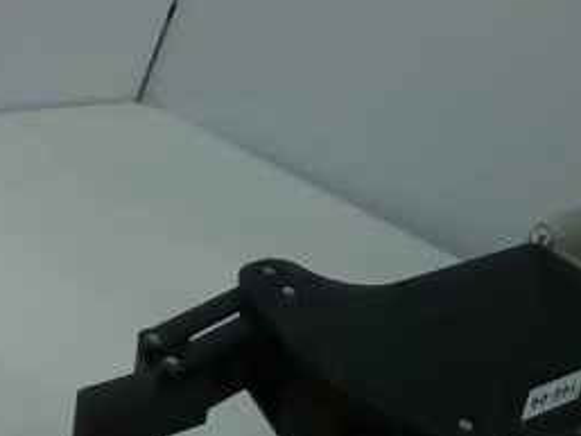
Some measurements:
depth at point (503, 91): 851 millimeters
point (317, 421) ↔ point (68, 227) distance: 340 millimeters
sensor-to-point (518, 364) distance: 320 millimeters
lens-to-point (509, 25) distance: 844 millimeters
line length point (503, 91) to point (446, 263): 108 millimeters
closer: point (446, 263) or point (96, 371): Point (96, 371)
